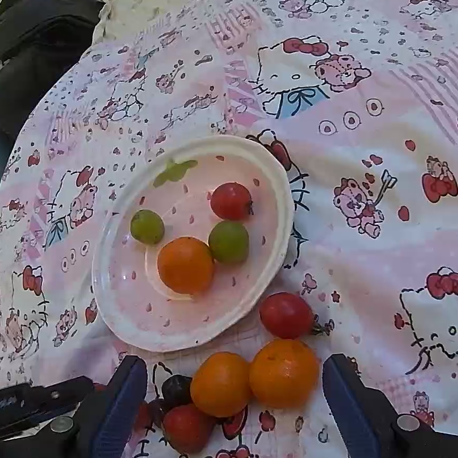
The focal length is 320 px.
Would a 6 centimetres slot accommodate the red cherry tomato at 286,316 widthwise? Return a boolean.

true

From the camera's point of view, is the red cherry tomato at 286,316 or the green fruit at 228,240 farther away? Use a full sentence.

Looking at the green fruit at 228,240 and the red cherry tomato at 286,316, the one further back is the green fruit.

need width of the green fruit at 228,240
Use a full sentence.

To grasp the green fruit at 228,240, the gripper must open about 3.0 centimetres.

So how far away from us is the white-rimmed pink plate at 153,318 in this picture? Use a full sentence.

The depth at the white-rimmed pink plate at 153,318 is 26.5 centimetres.

